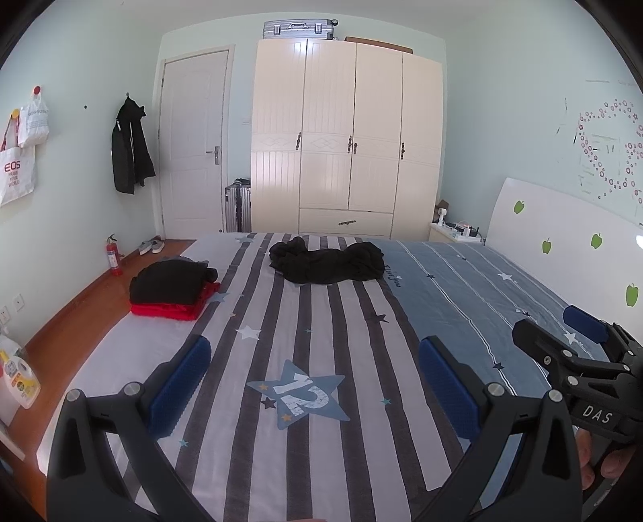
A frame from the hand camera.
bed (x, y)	column 461, row 289
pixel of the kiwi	Not in frame.
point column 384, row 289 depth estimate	90.5 centimetres.
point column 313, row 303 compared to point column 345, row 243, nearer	Point column 313, row 303.
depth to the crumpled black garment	99.7 centimetres.
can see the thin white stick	No.
